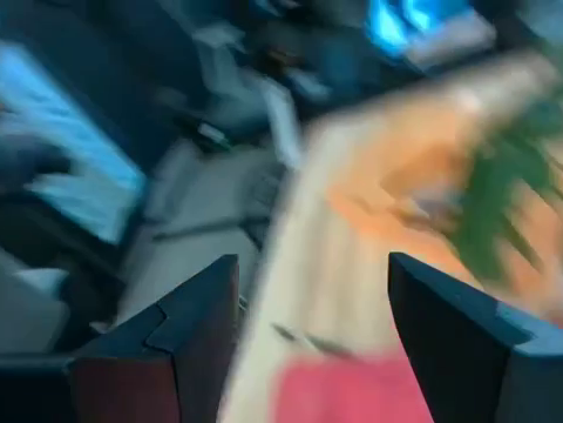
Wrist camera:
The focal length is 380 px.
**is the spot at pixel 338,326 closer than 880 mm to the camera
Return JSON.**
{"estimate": true}

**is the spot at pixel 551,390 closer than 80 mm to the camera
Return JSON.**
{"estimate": true}

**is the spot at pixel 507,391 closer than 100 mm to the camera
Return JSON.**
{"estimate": true}

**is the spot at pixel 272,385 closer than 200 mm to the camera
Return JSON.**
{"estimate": false}

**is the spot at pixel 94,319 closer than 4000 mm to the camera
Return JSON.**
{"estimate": true}

